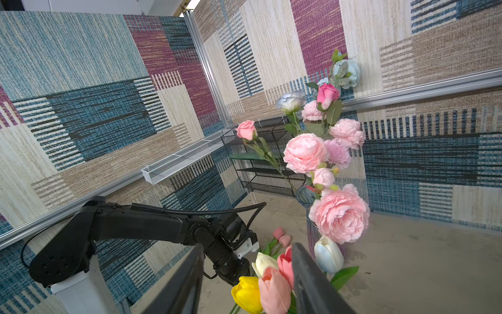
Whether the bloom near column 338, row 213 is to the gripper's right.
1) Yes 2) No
1)
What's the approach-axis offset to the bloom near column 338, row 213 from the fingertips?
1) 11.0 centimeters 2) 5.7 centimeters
1)
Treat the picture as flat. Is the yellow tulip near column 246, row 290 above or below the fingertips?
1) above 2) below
2)
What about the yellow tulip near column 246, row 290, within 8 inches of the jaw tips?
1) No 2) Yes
2)
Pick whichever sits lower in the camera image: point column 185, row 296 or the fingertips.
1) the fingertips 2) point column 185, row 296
2)
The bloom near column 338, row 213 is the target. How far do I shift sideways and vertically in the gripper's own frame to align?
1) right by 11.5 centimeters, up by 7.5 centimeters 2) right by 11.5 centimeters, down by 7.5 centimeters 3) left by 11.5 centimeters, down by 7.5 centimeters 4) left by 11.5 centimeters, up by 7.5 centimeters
2)
